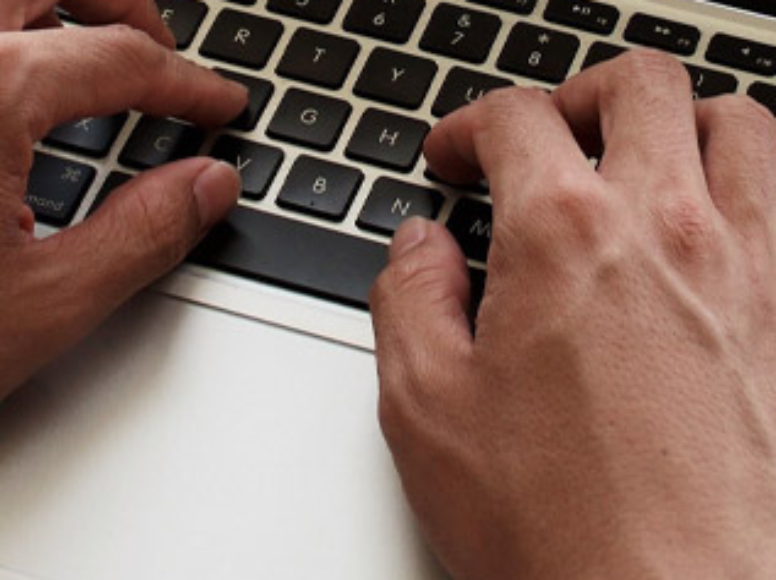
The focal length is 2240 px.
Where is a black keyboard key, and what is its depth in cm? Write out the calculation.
Position in the image: (294, 255)
Edge pixels: (204, 238), (378, 272)
Size in the image = √((378 − 204)² + (272 − 238)²) = 177 px
Actual size ≈ 4.2 cm
Distance from the camera = focal length × actual size / size in the image = 2240 × 4.2 / 177 = 53.2 cm
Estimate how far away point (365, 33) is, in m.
0.56
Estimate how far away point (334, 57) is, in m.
0.56
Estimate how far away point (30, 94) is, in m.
0.51
